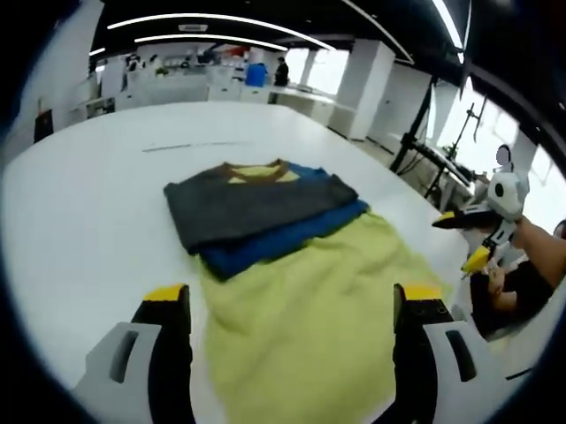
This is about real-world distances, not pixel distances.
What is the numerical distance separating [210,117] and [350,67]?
4194mm

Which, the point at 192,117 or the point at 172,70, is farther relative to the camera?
the point at 172,70

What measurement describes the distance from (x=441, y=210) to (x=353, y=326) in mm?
1818

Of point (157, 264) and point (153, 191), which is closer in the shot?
point (157, 264)

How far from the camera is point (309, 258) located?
224 millimetres

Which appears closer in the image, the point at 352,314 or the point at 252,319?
the point at 252,319

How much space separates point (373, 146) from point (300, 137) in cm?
439.2

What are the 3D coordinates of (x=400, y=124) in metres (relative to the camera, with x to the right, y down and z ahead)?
(2.657, -2.025, 3.658)

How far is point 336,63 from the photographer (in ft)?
13.132

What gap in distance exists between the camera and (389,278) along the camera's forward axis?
0.225m

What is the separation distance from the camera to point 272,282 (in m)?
0.182

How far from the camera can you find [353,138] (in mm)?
3911

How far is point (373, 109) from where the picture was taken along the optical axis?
3.628m

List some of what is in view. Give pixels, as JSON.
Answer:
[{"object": "blue band", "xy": [283, 240]}, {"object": "white table", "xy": [88, 203]}]

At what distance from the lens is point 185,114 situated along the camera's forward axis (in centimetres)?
57.7

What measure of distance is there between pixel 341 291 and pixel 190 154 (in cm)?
38.2

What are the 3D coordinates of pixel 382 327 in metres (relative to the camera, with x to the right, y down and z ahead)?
(0.107, 0.138, 0.167)

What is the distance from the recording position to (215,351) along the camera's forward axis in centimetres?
11.6
